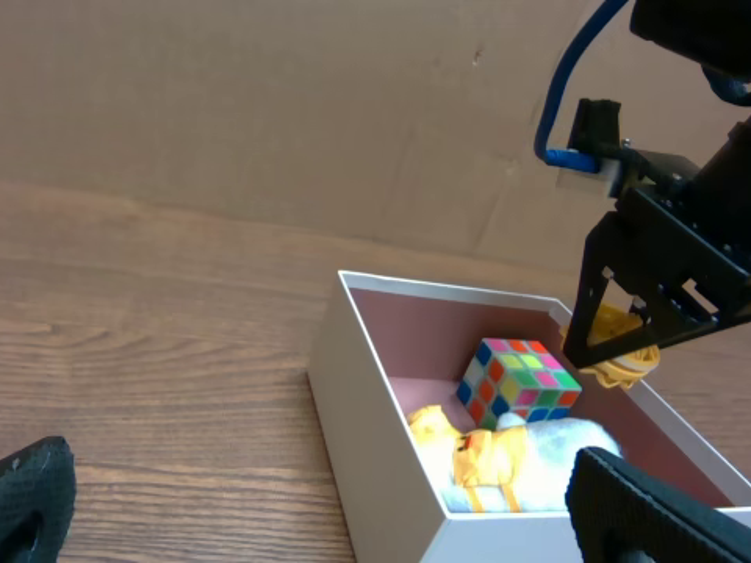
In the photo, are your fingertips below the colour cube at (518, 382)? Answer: Yes.
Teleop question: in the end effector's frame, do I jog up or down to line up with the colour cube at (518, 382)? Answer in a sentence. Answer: For pointing at the colour cube at (518, 382), the required vertical shift in the gripper frame is down.
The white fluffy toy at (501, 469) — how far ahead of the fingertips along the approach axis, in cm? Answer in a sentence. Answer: The approach-axis offset between the TCP and the white fluffy toy at (501, 469) is 13.3 cm.
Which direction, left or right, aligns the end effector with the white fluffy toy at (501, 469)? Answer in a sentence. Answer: To grasp the white fluffy toy at (501, 469), the jaws have to slide right.
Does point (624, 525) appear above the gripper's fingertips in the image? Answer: No.
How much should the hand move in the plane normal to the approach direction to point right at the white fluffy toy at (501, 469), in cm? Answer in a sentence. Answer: The sideways and vertical offset from the gripper's axis to the white fluffy toy at (501, 469) is 9.7 cm to the right and 14.1 cm down.
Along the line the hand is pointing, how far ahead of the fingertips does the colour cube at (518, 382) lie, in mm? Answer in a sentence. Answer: The fingertips would come level with the colour cube at (518, 382) after a forward move of 218 mm.
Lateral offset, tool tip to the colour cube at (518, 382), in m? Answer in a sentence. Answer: I need to move sideways to line up with the colour cube at (518, 382), and the move is 0.136 m to the right.
